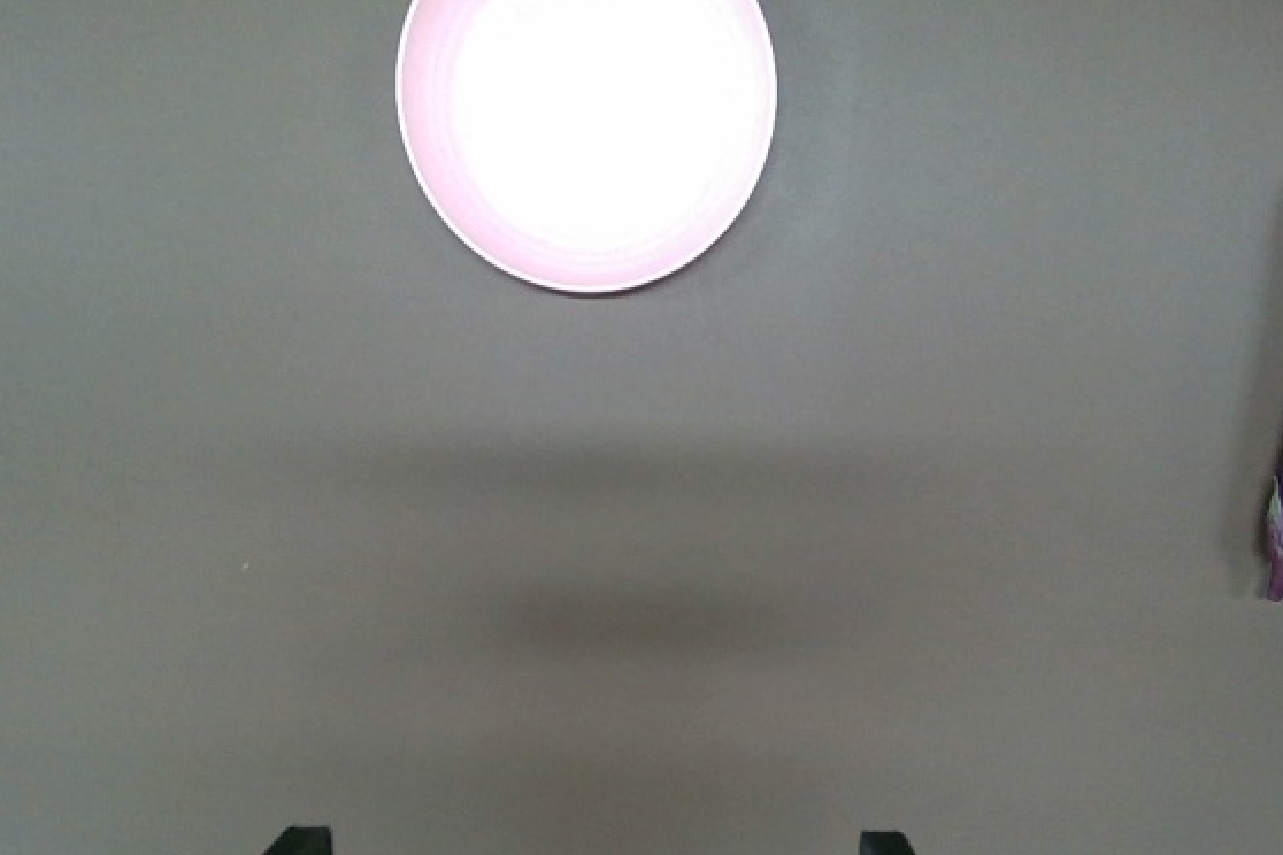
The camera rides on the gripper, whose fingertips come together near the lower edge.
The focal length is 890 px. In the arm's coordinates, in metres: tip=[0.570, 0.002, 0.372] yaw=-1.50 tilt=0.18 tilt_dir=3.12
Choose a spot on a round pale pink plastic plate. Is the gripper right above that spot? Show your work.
Round pale pink plastic plate: pixel (587, 113)
Spot straight below the gripper: (647, 443)
Gap right in the image ~ -0.028 m
Gap up in the image ~ 0.182 m
Image right, in the arm's axes = (cos(yaw), sin(yaw)) = (cos(-1.50), sin(-1.50)) = (0.071, -0.997)
Image up, in the arm's axes = (-sin(yaw), cos(yaw)) = (0.997, 0.071)
Move = gap right * image right + gap up * image up = -0.028 * (0.071, -0.997) + 0.182 * (0.997, 0.071) = (0.179, 0.041) m
Goal = tip + move = (0.570, 0.002) + (0.179, 0.041) = (0.749, 0.043) m
Distance to move = sqrt(0.179**2 + 0.041**2) = 0.184 m
Lined up (within 0.02 m)? 0.184 >= 0.02, so no
